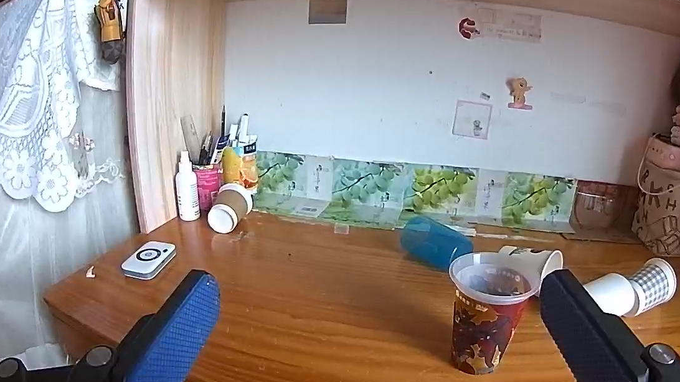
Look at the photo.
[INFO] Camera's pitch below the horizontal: 19°
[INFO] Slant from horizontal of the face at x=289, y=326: 0°
